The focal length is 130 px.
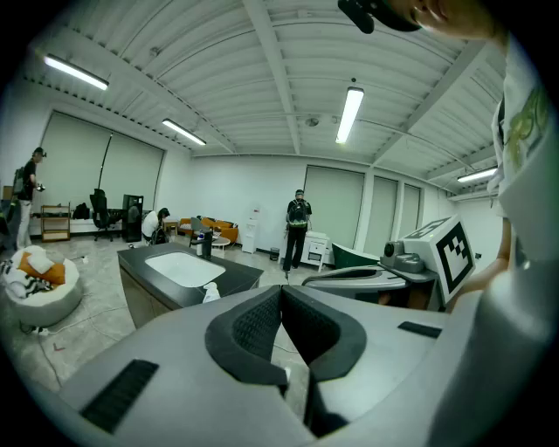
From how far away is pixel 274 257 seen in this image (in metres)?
3.326

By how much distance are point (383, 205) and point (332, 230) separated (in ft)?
5.408

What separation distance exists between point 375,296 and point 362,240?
148.01 inches

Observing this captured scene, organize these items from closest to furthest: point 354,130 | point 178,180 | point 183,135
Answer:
point 354,130 → point 183,135 → point 178,180

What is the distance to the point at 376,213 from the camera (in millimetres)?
3193

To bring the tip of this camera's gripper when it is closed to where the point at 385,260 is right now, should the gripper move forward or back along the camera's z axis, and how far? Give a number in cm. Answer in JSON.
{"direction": "forward", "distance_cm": 3.7}

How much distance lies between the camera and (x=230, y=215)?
385.5 centimetres

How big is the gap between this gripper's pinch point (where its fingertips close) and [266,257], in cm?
338.3

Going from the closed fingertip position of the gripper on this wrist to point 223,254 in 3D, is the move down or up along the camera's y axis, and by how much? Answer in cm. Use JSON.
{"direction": "down", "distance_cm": 57.0}

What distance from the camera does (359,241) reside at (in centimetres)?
319.8

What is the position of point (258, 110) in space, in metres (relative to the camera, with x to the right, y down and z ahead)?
(-0.397, -2.093, 2.004)

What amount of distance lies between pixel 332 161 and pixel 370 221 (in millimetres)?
1961

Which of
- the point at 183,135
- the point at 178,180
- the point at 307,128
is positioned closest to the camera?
the point at 307,128

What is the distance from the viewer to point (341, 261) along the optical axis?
2816 millimetres

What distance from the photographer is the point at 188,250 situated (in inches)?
33.79

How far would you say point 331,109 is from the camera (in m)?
1.726

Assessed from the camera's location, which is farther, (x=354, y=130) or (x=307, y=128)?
(x=307, y=128)

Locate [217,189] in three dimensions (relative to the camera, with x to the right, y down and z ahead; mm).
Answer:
(-2036, -1082, 3940)

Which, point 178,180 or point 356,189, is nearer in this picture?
point 356,189

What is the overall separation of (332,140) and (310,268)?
3.104 m

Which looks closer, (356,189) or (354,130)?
(354,130)

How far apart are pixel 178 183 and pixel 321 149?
15.477 feet

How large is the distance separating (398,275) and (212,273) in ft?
2.863

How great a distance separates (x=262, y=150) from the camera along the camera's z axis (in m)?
3.499

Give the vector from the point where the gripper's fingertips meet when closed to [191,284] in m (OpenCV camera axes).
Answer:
(-0.573, 0.341, 0.594)

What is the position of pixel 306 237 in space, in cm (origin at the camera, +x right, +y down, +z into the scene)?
(57.8, 32.6, 290.6)

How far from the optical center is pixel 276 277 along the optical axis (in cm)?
242.7
